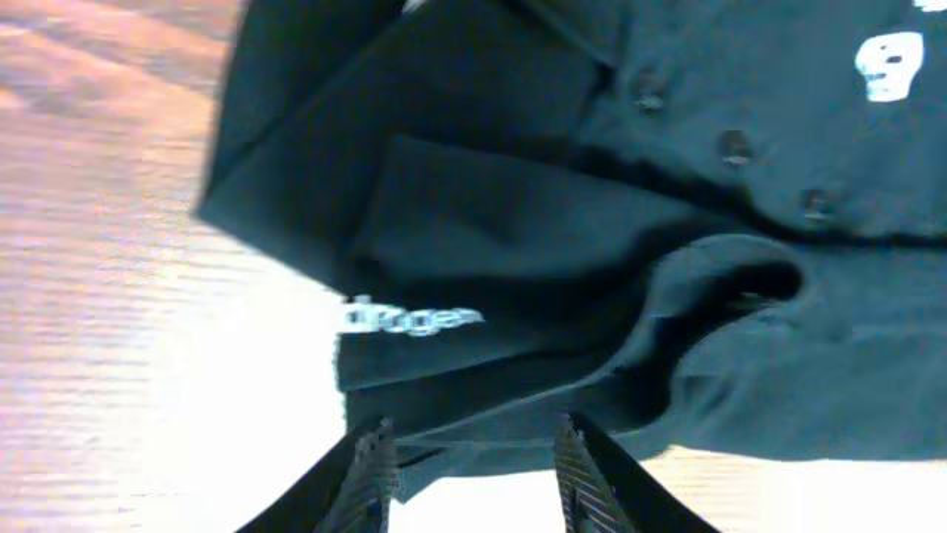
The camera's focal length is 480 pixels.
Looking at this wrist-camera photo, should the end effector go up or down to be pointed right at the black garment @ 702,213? up
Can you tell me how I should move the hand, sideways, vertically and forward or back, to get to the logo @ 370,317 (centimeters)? 2.6 cm left, 0.8 cm up and 3.2 cm forward
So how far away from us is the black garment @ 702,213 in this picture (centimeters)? 14.5 cm
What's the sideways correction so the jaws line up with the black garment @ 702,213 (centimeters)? 6.9 cm right
